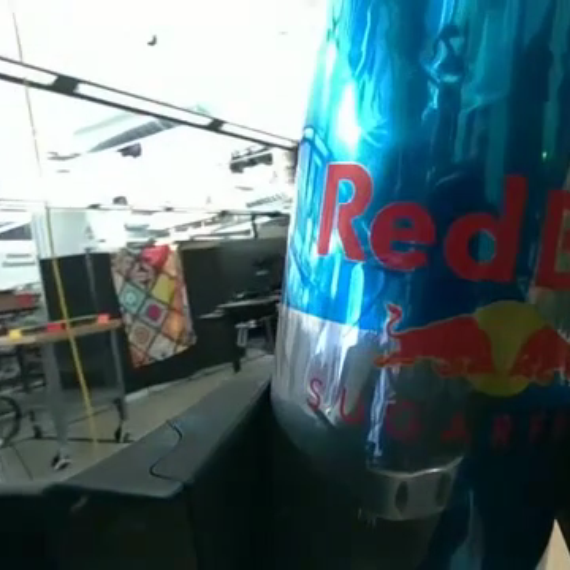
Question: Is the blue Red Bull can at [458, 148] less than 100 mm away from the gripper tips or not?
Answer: yes

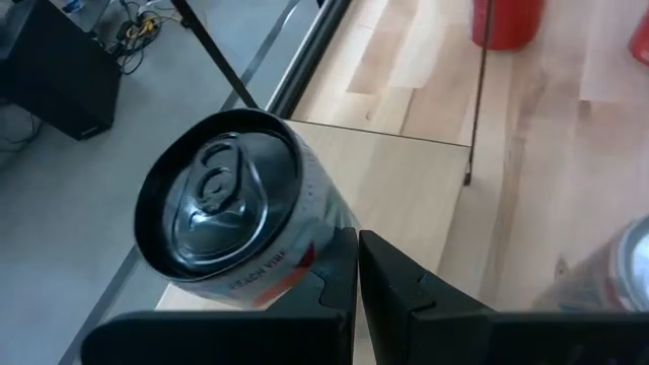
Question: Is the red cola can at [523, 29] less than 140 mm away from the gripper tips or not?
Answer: no

